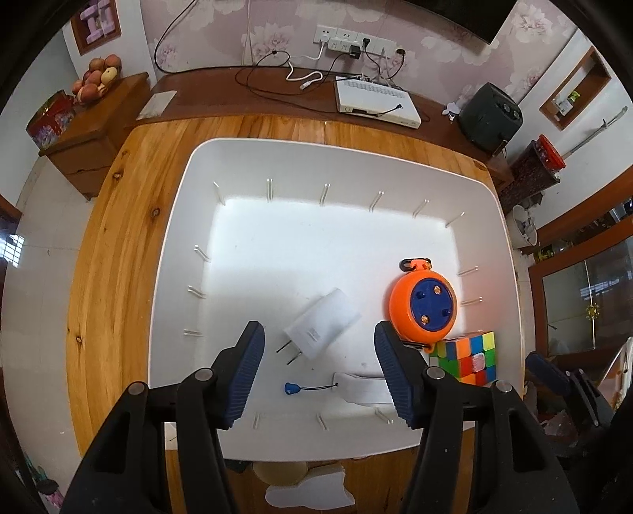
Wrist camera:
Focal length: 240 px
Find out if the spot at [217, 384] is farther than 3 cm from the camera
A. Yes
B. No
A
Find out if the spot at [188, 256] is farther than 8 cm from the camera
A. No
B. Yes
B
Find out if the spot at [429, 395] is farther than 3 cm from the camera
A. No
B. Yes
B
Find out if the spot at [244, 263] is farther than 15 cm from the camera
A. Yes
B. No
A
